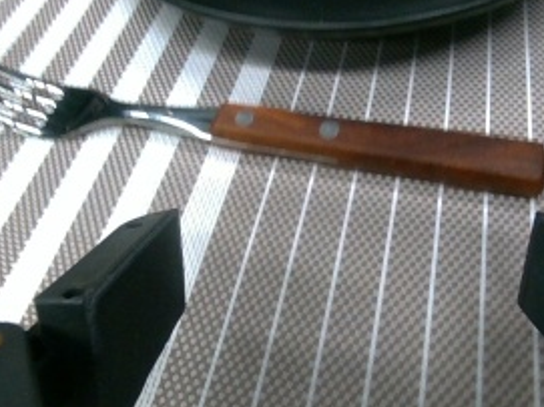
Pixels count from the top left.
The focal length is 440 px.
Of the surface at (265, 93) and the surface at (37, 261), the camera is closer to the surface at (37, 261).
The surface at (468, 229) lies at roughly 11.6 cm from the camera.
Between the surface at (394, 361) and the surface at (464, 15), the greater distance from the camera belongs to the surface at (464, 15).
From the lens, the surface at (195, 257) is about 12.6 cm away.
